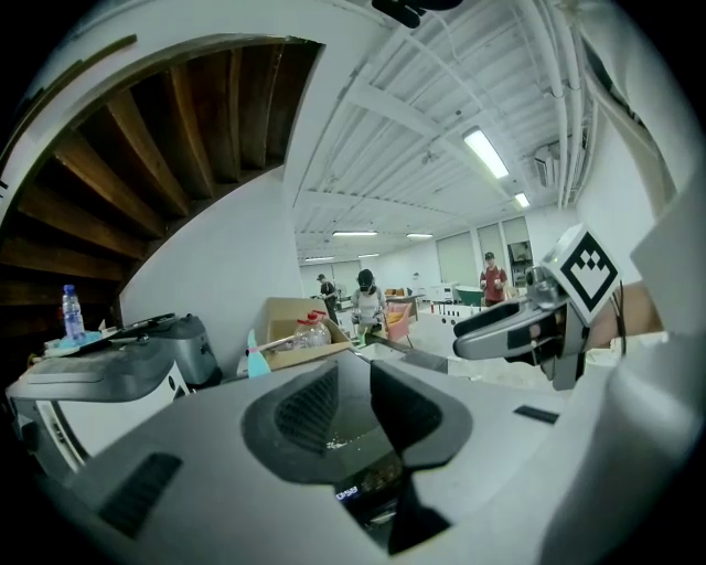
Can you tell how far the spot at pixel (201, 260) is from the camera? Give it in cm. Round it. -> 112 cm
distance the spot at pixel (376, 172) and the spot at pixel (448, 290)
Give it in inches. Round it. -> 181 in
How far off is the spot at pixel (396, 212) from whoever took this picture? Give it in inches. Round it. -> 137 in
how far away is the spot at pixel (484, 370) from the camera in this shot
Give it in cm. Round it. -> 178 cm
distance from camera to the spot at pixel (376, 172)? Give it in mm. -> 2106 mm
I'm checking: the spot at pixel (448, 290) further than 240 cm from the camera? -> Yep
